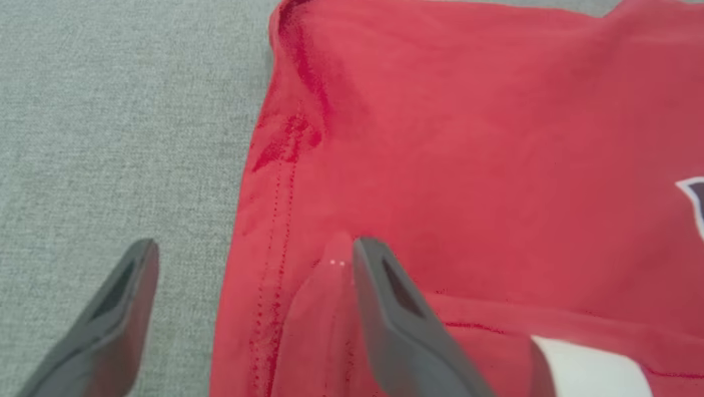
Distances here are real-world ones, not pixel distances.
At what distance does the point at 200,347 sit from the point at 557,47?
0.183 m

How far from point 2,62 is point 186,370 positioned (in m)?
0.181

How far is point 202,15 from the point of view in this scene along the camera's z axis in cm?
23.8

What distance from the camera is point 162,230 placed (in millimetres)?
147

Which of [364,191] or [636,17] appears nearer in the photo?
[364,191]

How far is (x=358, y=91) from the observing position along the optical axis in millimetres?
194

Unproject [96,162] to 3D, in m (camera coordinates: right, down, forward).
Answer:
(-0.090, -0.013, 0.162)

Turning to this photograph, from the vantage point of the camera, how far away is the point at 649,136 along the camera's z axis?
0.623 feet

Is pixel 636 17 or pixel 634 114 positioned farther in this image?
pixel 636 17

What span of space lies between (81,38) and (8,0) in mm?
84

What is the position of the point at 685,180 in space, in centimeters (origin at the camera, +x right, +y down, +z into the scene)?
(10.3, -0.5, 17.4)

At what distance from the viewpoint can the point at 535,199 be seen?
0.547 ft

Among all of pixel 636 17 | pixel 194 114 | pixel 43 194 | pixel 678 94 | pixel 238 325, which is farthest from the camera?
pixel 636 17

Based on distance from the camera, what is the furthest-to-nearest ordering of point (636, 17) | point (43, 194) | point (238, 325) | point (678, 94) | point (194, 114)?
point (636, 17) → point (678, 94) → point (194, 114) → point (43, 194) → point (238, 325)

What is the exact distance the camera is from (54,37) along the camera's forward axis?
22.0cm

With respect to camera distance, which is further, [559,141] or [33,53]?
[33,53]

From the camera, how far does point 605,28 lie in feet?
0.753

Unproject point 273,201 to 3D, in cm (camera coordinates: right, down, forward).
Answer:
(-2.4, 0.1, 15.5)

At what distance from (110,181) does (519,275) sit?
0.131 meters

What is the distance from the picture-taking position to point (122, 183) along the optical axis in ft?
0.515

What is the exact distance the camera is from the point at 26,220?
0.143 metres

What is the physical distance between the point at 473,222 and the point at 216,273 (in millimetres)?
79
